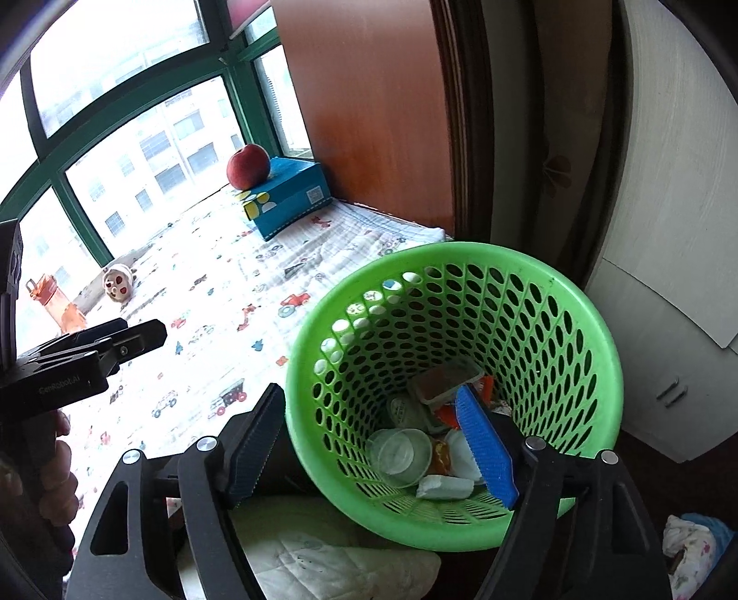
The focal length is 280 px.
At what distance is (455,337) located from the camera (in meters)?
0.360

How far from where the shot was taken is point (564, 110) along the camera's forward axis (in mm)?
325

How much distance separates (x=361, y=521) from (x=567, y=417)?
0.201 metres

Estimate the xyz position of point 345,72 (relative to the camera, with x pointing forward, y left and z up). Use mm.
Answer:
(281, 31, 329)

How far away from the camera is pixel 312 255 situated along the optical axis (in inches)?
16.22

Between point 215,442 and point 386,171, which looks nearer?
point 215,442

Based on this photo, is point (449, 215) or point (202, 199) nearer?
point (449, 215)

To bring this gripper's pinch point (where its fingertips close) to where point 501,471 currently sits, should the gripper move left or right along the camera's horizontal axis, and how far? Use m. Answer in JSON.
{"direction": "right", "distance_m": 0.037}

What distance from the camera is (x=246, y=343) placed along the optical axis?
0.319m

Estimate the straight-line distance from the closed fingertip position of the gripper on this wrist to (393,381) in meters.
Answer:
0.261

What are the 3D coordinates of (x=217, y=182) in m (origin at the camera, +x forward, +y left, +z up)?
(0.770, 0.498, 0.434)

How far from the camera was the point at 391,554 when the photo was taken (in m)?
0.312

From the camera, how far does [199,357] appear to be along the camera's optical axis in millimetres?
325

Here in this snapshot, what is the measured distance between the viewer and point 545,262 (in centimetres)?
61.0

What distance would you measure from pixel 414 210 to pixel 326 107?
0.222 m

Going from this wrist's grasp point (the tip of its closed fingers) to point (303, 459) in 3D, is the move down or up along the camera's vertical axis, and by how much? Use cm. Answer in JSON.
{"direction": "down", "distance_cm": 5.8}

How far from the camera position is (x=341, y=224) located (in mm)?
450

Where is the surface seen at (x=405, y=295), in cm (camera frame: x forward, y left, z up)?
(30.6, -4.0, 2.1)

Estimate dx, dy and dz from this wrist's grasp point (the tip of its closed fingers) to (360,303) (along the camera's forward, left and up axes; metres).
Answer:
(0.152, 0.009, 0.047)

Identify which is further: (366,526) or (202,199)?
(202,199)

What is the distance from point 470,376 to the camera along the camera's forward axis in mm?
349

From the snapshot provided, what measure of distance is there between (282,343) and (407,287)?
150 mm

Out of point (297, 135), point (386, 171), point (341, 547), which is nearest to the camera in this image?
point (341, 547)

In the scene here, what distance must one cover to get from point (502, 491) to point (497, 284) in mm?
254

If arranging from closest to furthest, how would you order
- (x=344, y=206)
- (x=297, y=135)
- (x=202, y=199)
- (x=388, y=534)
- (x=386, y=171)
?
1. (x=388, y=534)
2. (x=386, y=171)
3. (x=344, y=206)
4. (x=202, y=199)
5. (x=297, y=135)

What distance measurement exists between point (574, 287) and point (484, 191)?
0.639ft

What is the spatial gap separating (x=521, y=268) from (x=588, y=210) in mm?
450
